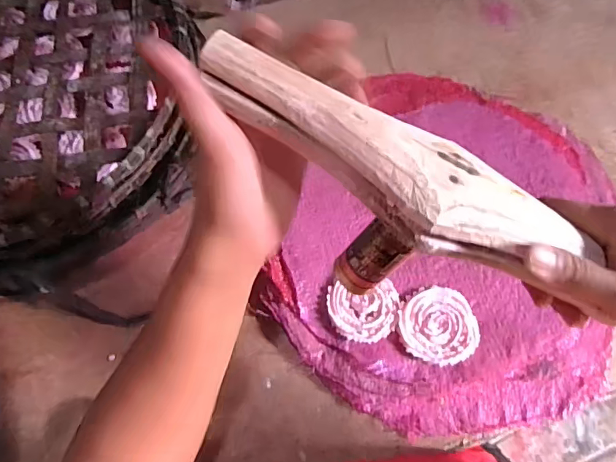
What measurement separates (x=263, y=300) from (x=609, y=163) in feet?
1.463

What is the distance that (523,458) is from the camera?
1.027 metres

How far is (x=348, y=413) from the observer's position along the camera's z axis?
0.488m

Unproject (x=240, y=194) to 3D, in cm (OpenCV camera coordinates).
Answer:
(-3.7, -2.0, 26.7)

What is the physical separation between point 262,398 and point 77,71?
1.379 feet

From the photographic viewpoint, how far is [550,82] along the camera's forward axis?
0.636 meters

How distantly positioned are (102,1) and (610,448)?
4.010ft

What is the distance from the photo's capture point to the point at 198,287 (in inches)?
11.26

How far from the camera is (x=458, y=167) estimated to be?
26.5cm

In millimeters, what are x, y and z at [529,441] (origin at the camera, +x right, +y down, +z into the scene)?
(475, 451, 1043)

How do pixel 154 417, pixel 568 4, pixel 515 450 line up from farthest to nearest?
1. pixel 515 450
2. pixel 568 4
3. pixel 154 417

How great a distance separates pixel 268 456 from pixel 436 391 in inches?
6.97

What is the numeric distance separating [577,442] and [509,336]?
2.389 ft

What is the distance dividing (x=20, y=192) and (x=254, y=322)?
0.876ft

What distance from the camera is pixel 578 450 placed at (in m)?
1.019

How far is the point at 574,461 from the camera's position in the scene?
101.3 cm

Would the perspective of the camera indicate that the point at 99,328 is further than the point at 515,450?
No

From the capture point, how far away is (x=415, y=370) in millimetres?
486

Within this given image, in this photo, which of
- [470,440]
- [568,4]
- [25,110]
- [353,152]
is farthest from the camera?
[568,4]

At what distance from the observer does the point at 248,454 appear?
1.566 ft

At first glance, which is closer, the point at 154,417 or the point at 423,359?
the point at 154,417

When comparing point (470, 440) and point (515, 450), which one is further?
point (515, 450)

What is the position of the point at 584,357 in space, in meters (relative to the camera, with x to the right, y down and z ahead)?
(0.277, 0.127, 0.487)
